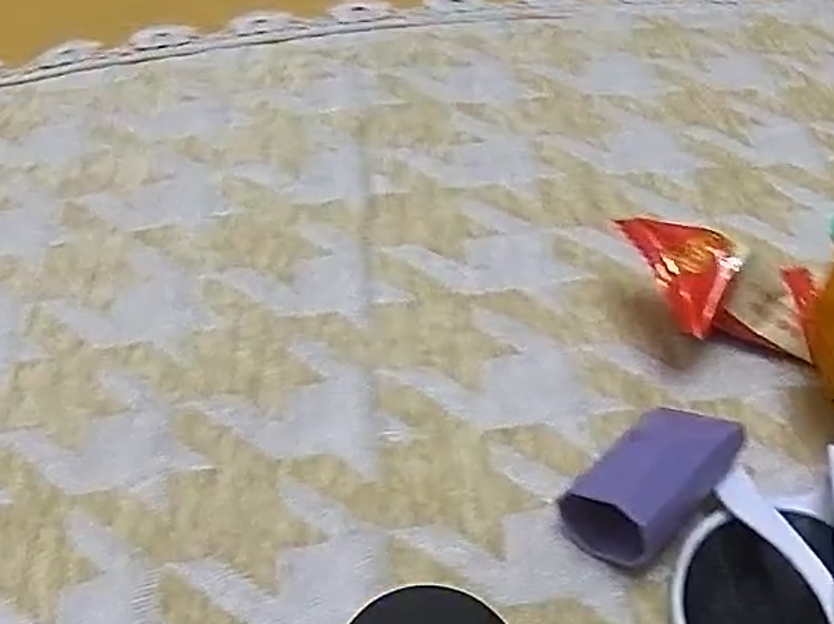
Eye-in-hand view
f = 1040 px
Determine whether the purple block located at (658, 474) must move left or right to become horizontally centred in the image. left
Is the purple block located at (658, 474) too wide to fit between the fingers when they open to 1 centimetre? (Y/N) Y
